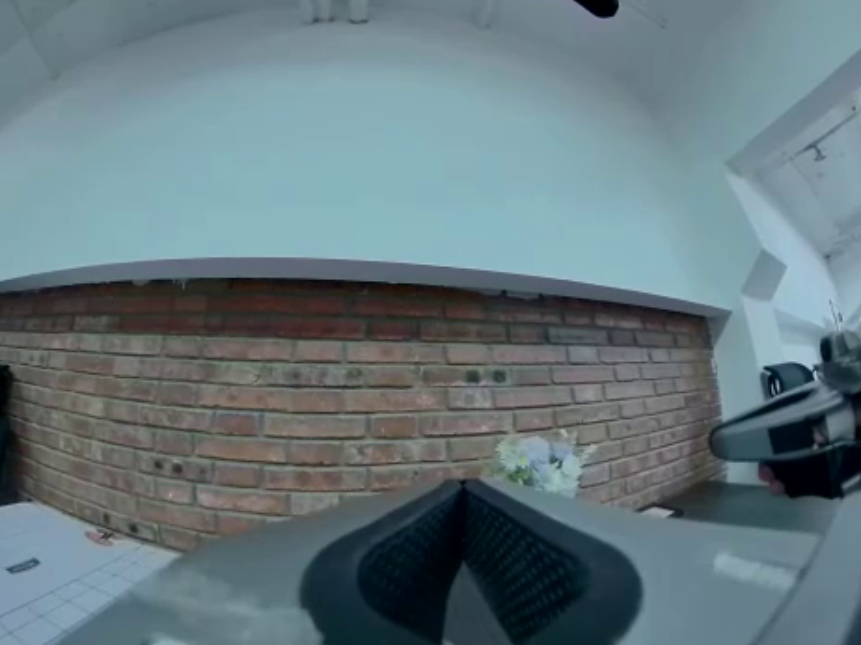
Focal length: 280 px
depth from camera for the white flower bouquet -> 47.2 cm.
